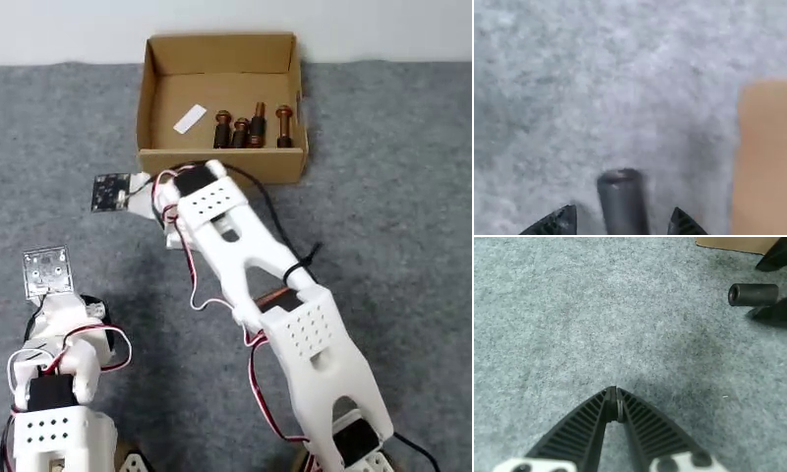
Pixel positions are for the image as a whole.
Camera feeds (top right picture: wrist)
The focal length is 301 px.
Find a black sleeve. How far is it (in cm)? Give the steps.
Location: (621, 212)
Endpoints: (603, 217), (647, 211)
Span in pixels = √((647 - 603)² + (217 - 211)²) = 44 px
Real span ≈ 1.9 cm
Distance from the camera = focal length · real span / span in pixels = 301 · 1.9 / 44 = 13.0 cm
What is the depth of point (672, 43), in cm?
11.9
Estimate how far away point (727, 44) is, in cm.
12.4
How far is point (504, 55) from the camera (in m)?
0.106
